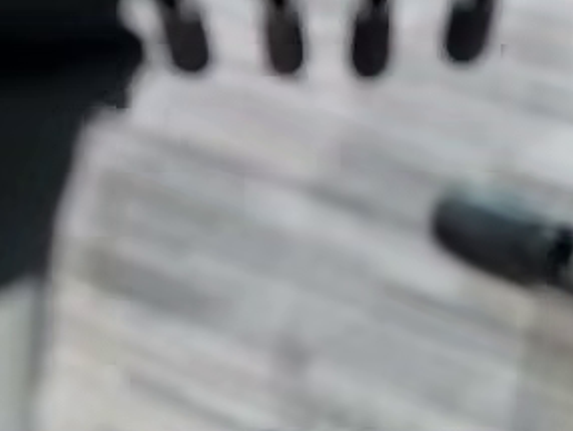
Q: I'd like to know the distance between pixel (187, 23) and pixel (559, 295). [mm] Digits only.
A: 461
Q: Depth-wise, which is further back, pixel (187, 23) or pixel (477, 211)?
A: pixel (477, 211)
Q: For pixel (175, 37) and pixel (141, 139), which is farther from the camera?
A: pixel (141, 139)
Q: What depth does the camera see pixel (529, 75) at (mm)? Digits only.
A: 544
Q: Could you work out the distance between pixel (529, 75) and pixel (477, 211) (mm)? Digits only.
A: 134
Q: What depth does the camera see pixel (559, 295) at (mm)? Digits only.
A: 523
Q: How far is pixel (353, 155) from where the picture was taken (mm)? Digits only.
A: 576
Q: Find the distance between pixel (175, 37) and pixel (353, 155). [mm] Digits only.
A: 427
